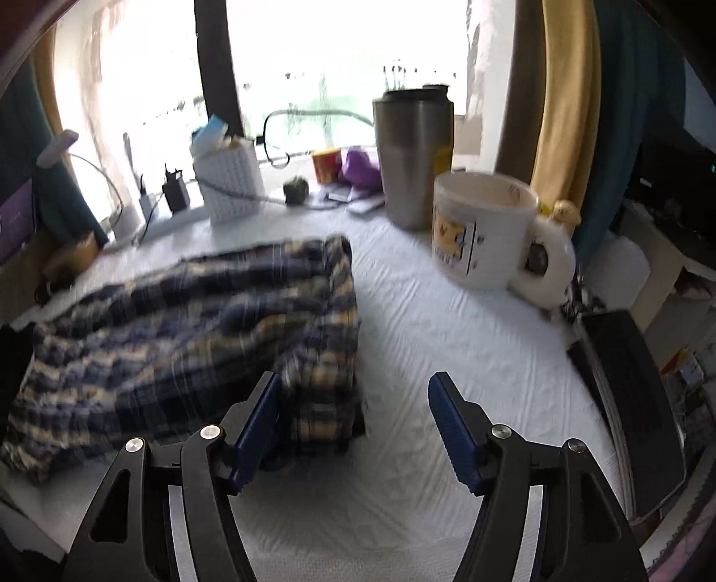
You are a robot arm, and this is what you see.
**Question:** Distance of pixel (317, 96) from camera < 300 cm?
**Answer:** Yes

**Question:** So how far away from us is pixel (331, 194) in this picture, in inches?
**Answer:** 16.2

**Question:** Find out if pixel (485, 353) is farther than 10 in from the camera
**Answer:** No

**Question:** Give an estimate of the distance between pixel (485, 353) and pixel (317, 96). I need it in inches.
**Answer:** 81.6

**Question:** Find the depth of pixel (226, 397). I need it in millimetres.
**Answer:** 128

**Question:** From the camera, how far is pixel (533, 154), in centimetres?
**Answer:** 41.3

